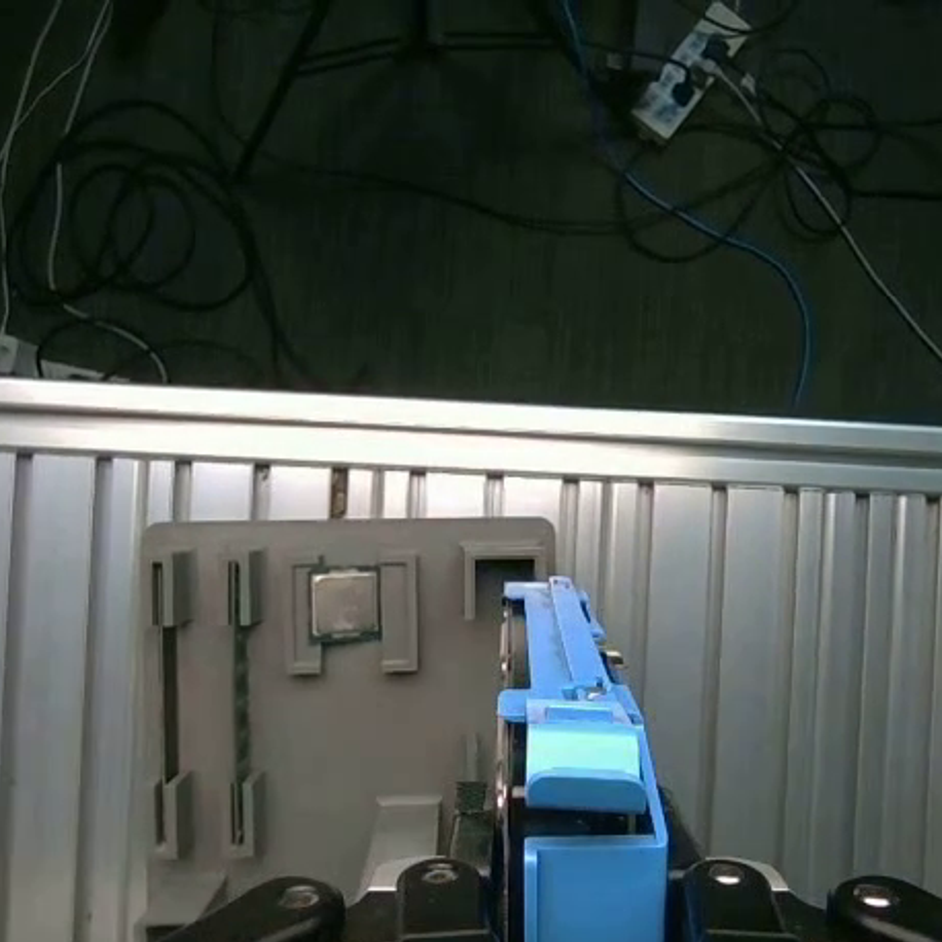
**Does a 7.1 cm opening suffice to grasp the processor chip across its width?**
yes

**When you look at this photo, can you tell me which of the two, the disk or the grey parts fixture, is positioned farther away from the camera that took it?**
the grey parts fixture

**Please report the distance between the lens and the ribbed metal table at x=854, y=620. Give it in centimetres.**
approx. 44 cm

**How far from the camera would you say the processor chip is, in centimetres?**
approx. 40 cm

